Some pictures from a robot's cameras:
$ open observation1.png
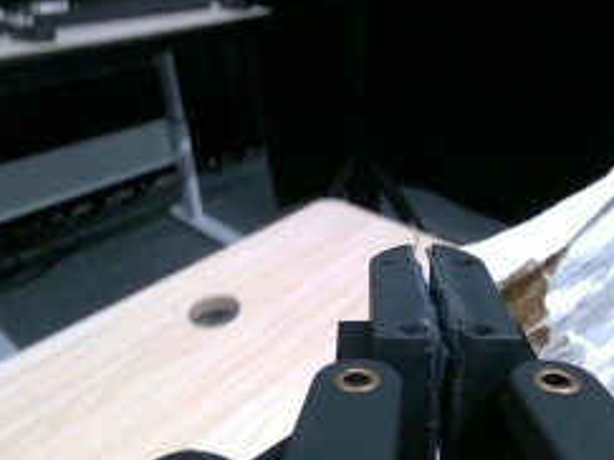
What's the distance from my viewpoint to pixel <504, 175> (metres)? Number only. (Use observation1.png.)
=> 1.67
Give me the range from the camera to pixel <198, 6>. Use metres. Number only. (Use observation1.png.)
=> 1.55
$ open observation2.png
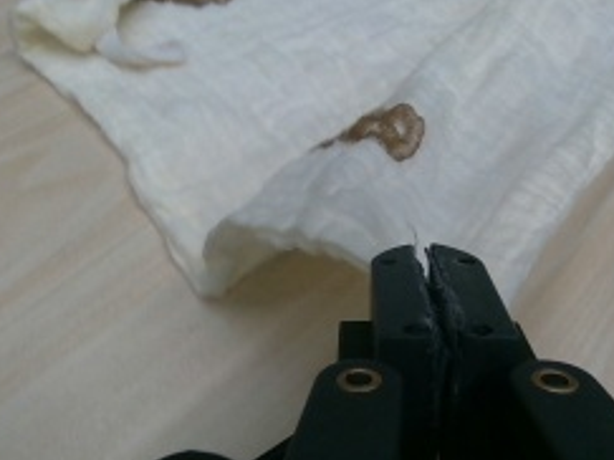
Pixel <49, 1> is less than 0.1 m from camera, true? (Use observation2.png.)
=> no
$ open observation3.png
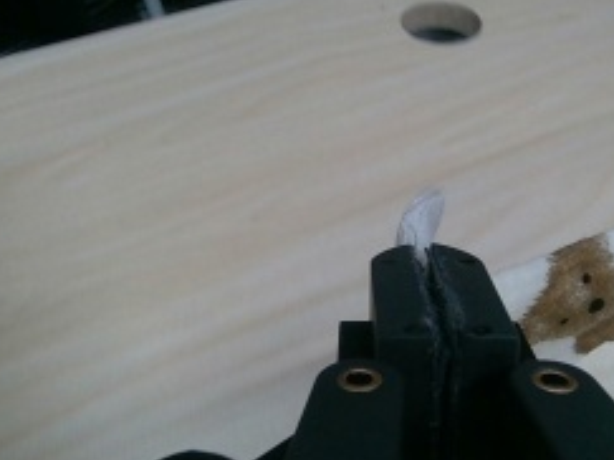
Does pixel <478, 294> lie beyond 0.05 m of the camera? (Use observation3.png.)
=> yes
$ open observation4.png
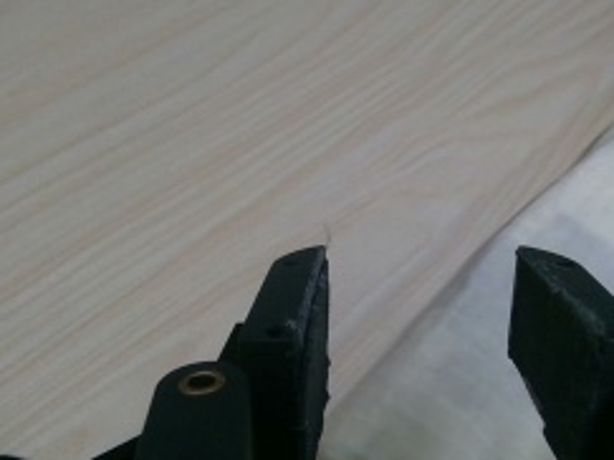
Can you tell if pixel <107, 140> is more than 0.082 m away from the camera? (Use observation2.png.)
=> yes
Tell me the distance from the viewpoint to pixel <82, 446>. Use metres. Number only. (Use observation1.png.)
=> 0.42
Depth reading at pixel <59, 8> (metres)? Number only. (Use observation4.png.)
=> 0.31
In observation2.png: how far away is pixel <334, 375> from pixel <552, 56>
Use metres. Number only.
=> 0.19
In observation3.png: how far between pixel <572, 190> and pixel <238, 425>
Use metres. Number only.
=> 0.18
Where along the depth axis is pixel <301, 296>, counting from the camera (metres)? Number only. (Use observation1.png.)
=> 0.56
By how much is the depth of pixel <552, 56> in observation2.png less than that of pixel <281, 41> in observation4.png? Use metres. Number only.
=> 0.06
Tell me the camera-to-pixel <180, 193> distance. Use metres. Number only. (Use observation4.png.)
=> 0.22
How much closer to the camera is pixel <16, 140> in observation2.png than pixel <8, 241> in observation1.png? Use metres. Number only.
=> 1.84
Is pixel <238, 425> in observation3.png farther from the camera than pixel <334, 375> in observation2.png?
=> yes
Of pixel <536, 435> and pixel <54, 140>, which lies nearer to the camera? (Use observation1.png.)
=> pixel <536, 435>
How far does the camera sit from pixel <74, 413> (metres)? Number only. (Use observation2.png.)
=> 0.15
